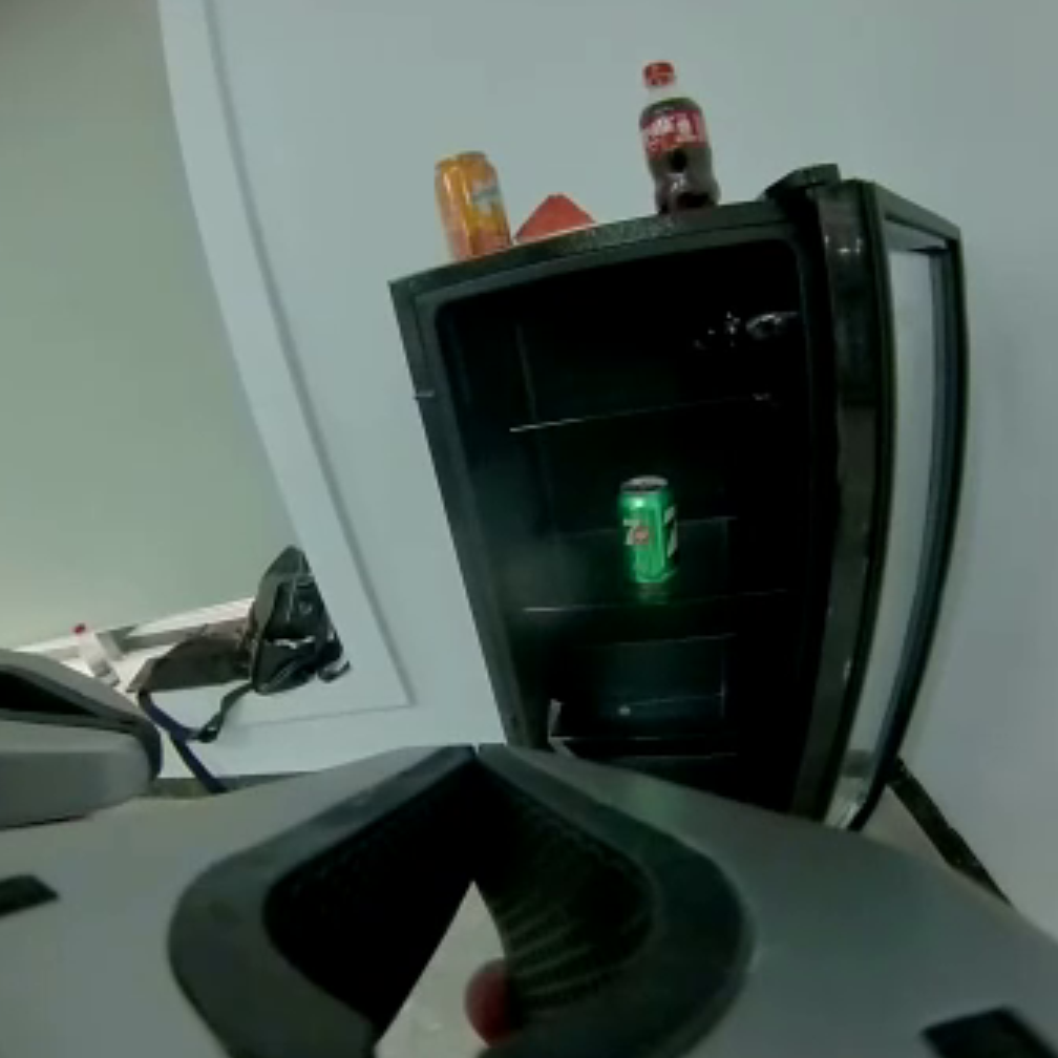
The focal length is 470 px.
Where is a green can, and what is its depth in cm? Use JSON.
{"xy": [650, 521], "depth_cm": 51.0}
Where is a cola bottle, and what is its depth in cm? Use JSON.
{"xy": [669, 124], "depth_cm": 34.0}
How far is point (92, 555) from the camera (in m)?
1.018
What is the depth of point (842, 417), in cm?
32.5
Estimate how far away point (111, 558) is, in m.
1.020
